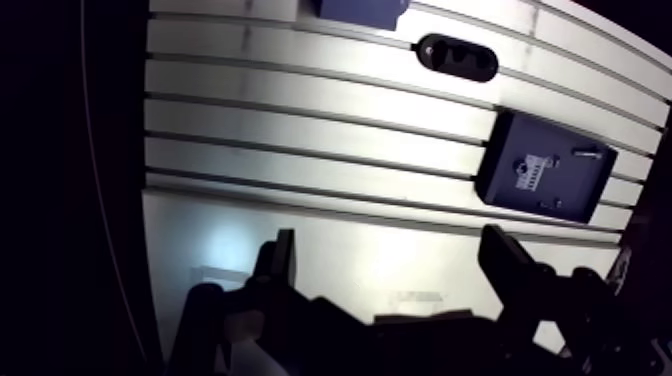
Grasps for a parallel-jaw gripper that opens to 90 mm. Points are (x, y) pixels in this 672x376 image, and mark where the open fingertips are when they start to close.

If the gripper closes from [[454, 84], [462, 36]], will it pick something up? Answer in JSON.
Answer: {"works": true}

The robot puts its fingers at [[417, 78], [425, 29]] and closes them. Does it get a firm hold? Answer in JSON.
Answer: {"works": false, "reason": "slips"}

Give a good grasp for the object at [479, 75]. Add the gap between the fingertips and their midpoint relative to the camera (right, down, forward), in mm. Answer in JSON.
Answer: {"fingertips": [[455, 85], [464, 36]], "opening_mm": 61, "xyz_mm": [163, -154, 412]}

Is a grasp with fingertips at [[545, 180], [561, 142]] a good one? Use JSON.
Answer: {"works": true}

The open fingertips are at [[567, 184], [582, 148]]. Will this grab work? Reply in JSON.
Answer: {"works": false, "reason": "off_balance"}

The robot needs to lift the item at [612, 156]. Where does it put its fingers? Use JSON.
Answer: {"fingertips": [[544, 175], [555, 146]]}

